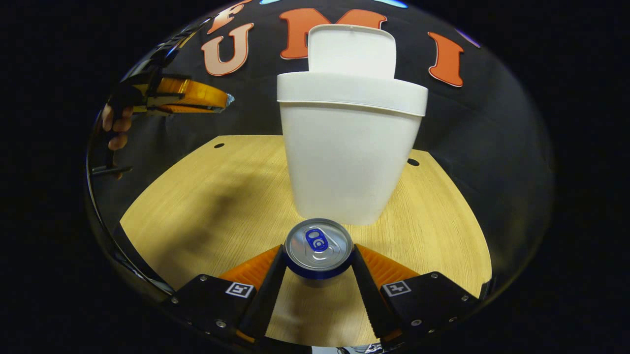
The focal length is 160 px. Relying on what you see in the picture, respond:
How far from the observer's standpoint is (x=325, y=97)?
0.148 metres

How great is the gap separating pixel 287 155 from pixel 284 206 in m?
0.148

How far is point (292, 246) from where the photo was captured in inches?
4.71

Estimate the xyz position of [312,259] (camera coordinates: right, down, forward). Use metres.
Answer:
(-0.003, 0.070, 0.111)

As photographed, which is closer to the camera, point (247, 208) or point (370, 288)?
point (370, 288)

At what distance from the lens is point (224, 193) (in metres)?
0.363

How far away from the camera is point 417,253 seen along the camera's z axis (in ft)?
0.721

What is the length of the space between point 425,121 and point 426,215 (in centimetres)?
41.4

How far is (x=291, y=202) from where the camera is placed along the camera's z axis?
13.68 inches

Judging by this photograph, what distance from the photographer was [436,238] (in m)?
0.237

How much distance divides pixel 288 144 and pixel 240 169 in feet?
1.005

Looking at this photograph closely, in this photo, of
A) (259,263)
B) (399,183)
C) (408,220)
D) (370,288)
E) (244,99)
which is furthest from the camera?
(244,99)

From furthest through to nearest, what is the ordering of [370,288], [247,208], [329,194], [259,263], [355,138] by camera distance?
[247,208] > [329,194] > [355,138] > [259,263] > [370,288]

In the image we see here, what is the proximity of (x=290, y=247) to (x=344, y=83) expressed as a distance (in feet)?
0.606

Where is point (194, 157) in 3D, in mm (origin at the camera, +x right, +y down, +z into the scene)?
(-546, -123, 540)

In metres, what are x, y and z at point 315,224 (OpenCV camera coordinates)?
(-0.001, 0.043, 0.132)

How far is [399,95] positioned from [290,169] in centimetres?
19.9

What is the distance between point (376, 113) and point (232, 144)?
656 mm

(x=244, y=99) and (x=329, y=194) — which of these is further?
(x=244, y=99)

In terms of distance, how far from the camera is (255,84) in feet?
1.557

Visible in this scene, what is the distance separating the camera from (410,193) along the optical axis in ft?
1.168

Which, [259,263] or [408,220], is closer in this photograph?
[259,263]

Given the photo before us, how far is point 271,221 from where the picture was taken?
0.301m
